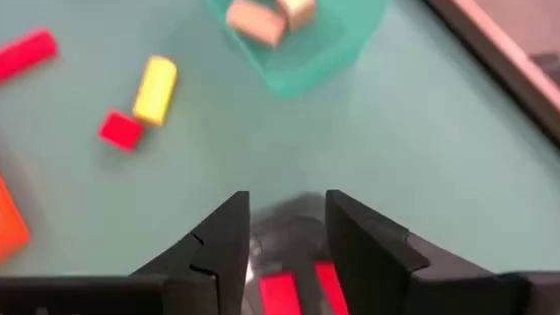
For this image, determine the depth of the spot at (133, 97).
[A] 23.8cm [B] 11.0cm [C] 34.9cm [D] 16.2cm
[C] 34.9cm
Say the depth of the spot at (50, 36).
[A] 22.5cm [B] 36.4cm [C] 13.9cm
[B] 36.4cm
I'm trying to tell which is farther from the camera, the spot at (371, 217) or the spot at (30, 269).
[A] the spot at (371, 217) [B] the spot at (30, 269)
[B] the spot at (30, 269)
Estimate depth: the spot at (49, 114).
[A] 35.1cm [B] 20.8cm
[A] 35.1cm
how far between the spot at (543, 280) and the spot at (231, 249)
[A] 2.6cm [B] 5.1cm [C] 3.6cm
[B] 5.1cm
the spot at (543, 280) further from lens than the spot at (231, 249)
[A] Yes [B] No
[B] No
